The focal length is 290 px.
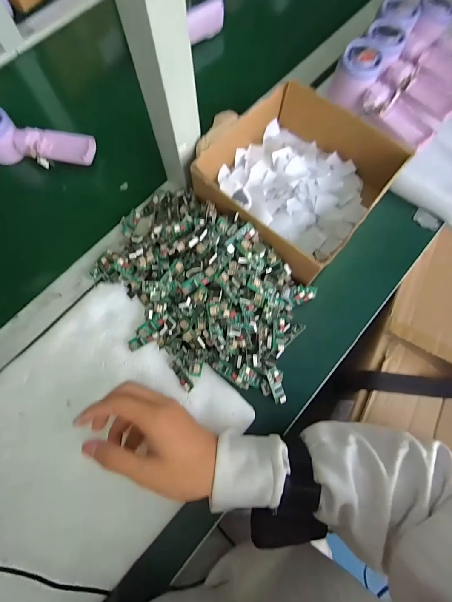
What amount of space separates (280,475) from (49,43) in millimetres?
833

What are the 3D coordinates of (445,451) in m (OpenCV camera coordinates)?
(0.210, 0.144, 0.278)

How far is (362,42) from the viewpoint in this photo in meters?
0.379

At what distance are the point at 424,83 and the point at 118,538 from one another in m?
0.682

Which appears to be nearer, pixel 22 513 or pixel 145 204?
pixel 22 513

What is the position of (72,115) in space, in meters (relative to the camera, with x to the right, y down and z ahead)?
(-0.363, -0.440, 0.690)

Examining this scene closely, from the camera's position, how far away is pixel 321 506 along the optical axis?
0.263m

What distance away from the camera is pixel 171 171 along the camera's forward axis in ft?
1.318

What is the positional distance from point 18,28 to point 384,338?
786 mm

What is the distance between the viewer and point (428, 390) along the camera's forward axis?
38.1cm

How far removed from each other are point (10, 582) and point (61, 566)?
0.055 m

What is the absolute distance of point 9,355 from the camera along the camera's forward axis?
0.353m

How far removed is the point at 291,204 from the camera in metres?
0.385

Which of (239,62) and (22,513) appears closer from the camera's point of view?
(22,513)

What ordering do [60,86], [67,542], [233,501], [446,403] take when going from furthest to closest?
[60,86] > [446,403] > [67,542] > [233,501]

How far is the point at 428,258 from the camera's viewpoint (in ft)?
1.320

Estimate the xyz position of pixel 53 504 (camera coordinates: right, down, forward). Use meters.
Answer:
(-0.180, 0.213, 0.304)

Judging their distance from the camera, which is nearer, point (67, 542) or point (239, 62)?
point (67, 542)

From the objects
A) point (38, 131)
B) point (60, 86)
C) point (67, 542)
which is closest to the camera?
point (67, 542)

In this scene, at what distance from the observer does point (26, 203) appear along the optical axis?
24.58 inches

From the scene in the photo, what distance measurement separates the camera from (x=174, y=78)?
0.271m

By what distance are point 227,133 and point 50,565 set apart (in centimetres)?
50.9

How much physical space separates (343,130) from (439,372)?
34.4 centimetres
